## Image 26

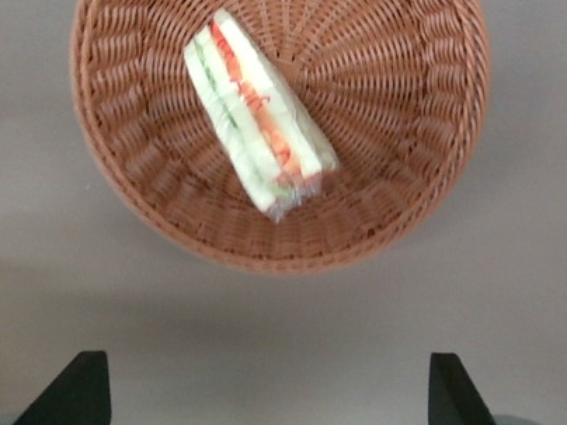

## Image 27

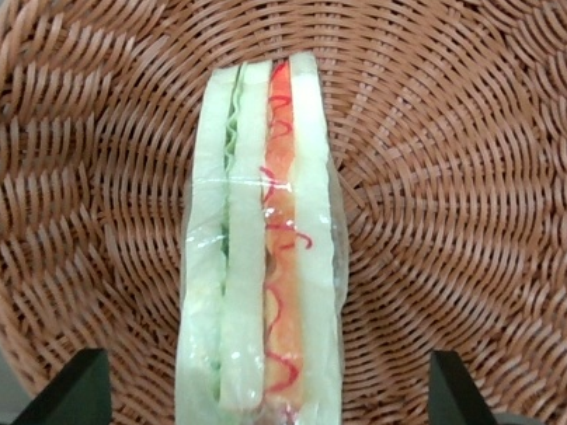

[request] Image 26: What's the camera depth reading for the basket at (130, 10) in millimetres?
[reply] 391 millimetres
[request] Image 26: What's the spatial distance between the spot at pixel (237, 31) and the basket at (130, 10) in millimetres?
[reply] 84 millimetres
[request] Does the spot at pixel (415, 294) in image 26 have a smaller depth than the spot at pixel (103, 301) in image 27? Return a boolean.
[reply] false
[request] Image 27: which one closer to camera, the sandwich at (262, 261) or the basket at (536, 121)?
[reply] the sandwich
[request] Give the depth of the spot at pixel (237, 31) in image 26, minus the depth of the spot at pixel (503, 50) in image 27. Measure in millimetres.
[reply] 136 millimetres
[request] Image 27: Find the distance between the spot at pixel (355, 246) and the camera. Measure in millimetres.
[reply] 259 millimetres
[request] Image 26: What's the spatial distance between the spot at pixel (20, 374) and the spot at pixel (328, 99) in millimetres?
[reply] 410 millimetres
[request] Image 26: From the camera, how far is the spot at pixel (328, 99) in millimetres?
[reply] 417 millimetres
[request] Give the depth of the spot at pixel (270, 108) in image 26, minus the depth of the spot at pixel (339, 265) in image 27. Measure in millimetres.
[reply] 163 millimetres
